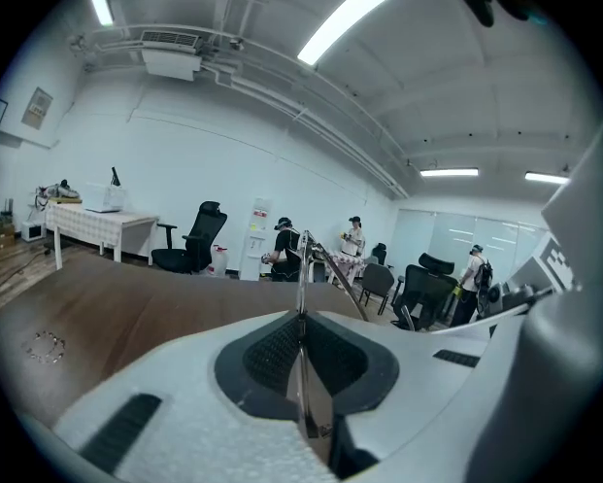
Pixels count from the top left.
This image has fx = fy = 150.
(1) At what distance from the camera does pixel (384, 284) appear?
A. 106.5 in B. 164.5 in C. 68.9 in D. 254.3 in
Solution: C.
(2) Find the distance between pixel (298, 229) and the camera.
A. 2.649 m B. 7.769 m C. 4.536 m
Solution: A.
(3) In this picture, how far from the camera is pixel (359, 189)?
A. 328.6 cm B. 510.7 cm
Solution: A.
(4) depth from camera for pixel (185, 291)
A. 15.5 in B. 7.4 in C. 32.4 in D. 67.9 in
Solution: A.
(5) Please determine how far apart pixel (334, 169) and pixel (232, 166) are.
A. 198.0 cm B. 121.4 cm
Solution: A.
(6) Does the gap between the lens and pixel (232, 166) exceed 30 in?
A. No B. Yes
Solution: B.
